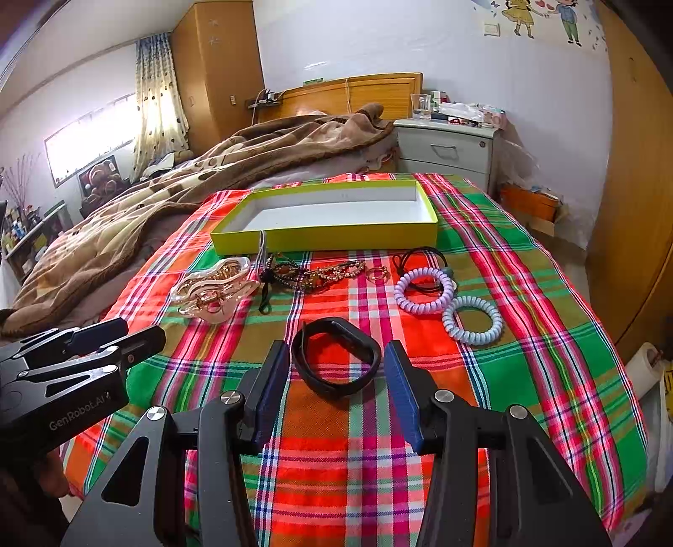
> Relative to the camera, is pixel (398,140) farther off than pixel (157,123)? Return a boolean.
false
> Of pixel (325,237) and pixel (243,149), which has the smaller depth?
That would be pixel (325,237).
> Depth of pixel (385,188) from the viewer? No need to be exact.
Maybe 384mm.
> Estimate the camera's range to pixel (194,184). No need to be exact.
Its depth is about 834mm.
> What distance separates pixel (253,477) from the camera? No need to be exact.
It's roughly 117mm from the lens.
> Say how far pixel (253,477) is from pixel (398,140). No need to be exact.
1100mm
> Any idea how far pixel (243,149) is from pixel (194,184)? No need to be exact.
Around 426mm, point to point.
